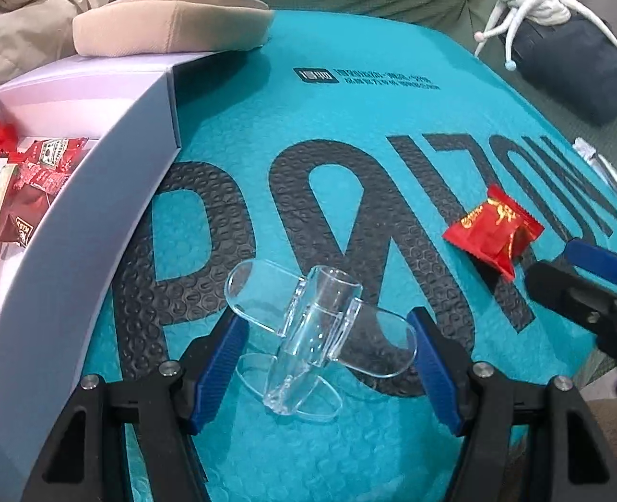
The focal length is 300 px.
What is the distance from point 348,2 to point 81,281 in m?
0.656

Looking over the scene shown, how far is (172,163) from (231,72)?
13.4 cm

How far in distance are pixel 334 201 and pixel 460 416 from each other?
0.445 feet

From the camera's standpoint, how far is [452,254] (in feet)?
0.543

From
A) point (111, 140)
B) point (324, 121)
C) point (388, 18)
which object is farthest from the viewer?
point (388, 18)

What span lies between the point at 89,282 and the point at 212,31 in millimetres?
176

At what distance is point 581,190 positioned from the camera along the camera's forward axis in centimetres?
25.0

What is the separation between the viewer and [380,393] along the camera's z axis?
4.61 inches

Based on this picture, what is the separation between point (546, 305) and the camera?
9.3 centimetres

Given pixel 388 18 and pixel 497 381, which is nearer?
pixel 497 381

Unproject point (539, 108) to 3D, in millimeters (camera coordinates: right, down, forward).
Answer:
(457, -276, 401)

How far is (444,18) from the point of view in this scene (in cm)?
50.1

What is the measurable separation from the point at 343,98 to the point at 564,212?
0.256m

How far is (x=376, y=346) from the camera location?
0.339 ft

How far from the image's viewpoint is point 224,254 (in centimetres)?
14.4

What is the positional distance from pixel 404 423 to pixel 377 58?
0.395 m

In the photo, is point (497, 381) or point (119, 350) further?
point (119, 350)

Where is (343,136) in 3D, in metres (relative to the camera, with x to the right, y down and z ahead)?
(0.025, -0.085, 0.208)

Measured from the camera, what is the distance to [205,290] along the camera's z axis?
0.432 ft

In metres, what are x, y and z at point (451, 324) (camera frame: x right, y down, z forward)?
(0.075, 0.040, 0.140)

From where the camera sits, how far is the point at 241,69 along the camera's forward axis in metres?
0.246

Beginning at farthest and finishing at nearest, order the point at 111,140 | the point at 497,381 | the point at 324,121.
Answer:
the point at 324,121 > the point at 111,140 > the point at 497,381

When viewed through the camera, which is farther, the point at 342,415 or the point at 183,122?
the point at 183,122
